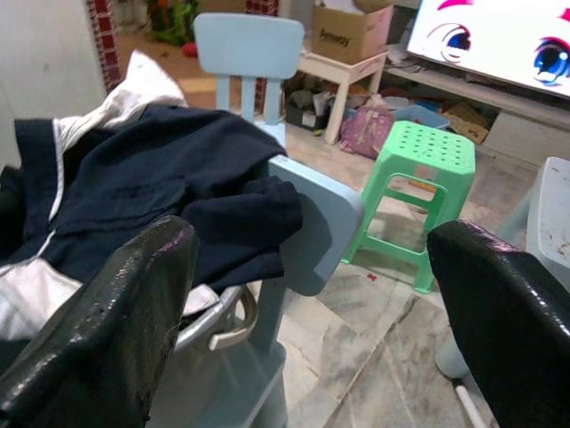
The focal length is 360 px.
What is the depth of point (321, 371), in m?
0.92
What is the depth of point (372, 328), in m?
1.03
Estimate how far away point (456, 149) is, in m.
1.03
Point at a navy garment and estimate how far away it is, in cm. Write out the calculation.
Location: (191, 160)
Endpoints: (25, 189), (299, 202)
Apparent size = √((299 − 25)² + (202 − 189)²) = 274 px
Physical size ≈ 31.1 cm
Distance from the camera = focal length × physical size / apparent size = 360 × 31.1 / 274 = 40.9 cm
